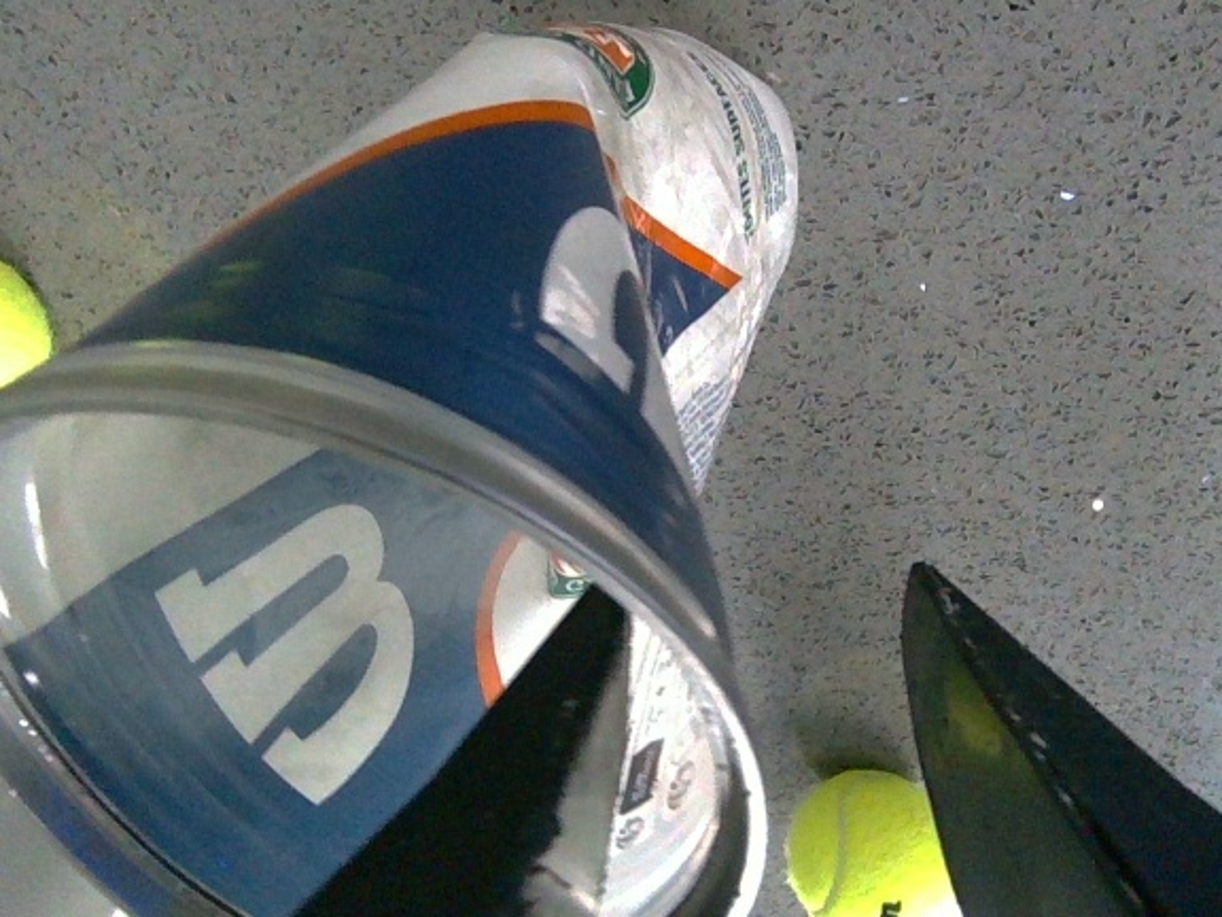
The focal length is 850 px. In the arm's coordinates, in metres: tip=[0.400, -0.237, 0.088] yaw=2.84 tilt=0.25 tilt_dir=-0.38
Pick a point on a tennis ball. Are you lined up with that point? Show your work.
Tennis ball: pixel (864, 854)
Spot straight below the gripper: (850, 221)
Offset right in the image ≈ 0.038 m
Offset up in the image ≈ -0.235 m
Image right, in the arm's axes = (cos(yaw), sin(yaw)) = (cos(2.84), sin(2.84)) = (-0.955, 0.297)
Image up, in the arm's axes = (-sin(yaw), cos(yaw)) = (-0.297, -0.955)
Move = offset right · image right + offset up · image up = 0.038 · (-0.955, 0.297) + (-0.235) · (-0.297, -0.955) = (0.034, 0.236) m
New position = tip + move = (0.400, -0.237) + (0.034, 0.236) = (0.434, -0.001) m
Distance to move = √(0.034² + 0.236²) = 0.238 m
Lined up (within 0.02 m)? 0.238 ≥ 0.02, so no
